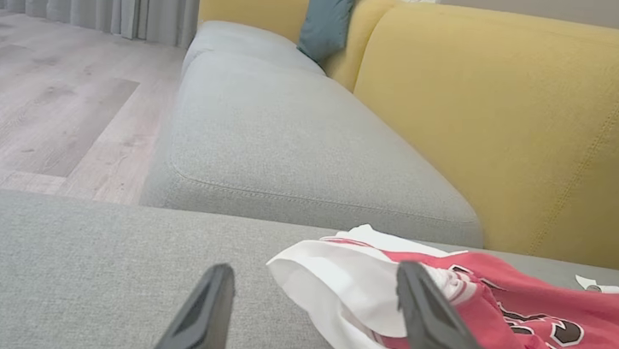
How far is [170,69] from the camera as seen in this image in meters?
2.716

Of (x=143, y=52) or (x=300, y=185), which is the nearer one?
(x=300, y=185)

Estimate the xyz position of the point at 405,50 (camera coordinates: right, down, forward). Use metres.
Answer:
(0.283, -0.359, 1.284)

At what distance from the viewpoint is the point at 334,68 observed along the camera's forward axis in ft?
6.168

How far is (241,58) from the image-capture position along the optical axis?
142.4 centimetres

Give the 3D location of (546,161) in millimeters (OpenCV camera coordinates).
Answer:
(385, -21, 681)

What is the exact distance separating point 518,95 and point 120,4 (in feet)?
10.876

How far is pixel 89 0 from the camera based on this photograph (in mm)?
3287

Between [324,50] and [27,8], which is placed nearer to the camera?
[324,50]

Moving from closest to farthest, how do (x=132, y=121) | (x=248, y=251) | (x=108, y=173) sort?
(x=248, y=251)
(x=108, y=173)
(x=132, y=121)

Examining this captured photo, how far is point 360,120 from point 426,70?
24.1 centimetres

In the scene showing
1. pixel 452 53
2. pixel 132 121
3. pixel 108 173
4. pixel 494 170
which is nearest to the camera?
pixel 494 170

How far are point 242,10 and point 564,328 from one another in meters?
2.743

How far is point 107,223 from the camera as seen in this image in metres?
0.369

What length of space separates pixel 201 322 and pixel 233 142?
60.8 cm

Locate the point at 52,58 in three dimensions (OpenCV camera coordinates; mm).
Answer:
(-1357, -608, 2297)

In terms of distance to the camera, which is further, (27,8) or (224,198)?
(27,8)

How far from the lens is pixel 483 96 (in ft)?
2.868

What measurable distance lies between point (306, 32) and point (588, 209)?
159.9cm

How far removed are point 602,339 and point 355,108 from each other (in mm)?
943

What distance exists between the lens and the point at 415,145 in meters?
1.090

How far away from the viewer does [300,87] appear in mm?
1168

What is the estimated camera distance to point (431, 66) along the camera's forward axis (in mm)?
1117
